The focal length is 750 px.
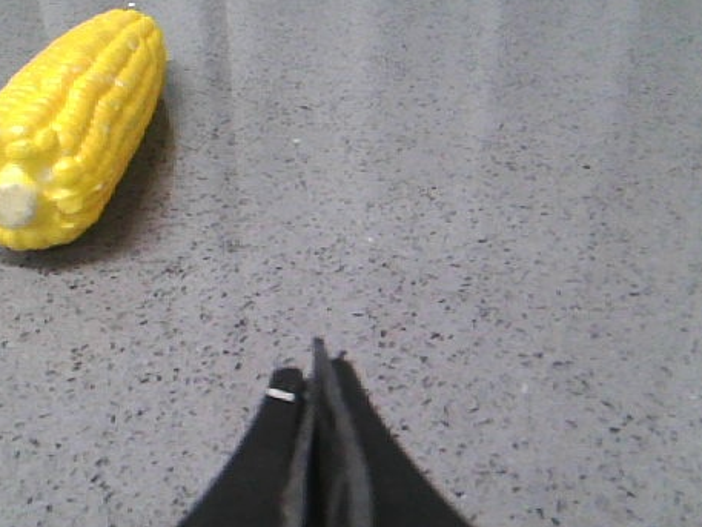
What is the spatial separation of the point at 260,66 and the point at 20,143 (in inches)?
7.53

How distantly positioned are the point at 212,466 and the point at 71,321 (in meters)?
0.071

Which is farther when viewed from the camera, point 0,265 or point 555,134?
point 555,134

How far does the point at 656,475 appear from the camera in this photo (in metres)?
0.185

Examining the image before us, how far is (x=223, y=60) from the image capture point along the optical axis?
0.397 meters

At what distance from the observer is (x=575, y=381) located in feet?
0.684

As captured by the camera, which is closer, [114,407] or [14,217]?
[114,407]

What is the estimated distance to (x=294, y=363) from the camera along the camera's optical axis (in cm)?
21.0

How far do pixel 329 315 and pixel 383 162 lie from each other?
0.325 feet

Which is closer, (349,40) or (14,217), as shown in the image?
(14,217)

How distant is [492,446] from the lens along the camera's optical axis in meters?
0.190

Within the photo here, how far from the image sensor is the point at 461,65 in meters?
0.394

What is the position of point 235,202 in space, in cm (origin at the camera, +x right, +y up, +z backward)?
(-4.3, 2.3, -27.8)

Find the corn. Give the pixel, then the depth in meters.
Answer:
(63, 126), 0.227 meters

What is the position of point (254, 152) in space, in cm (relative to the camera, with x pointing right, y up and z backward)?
(-4.0, 4.6, -31.0)

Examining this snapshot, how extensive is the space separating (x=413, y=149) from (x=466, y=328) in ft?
0.367

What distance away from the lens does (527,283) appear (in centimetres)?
24.3

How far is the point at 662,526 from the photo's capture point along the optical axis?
17.4 centimetres
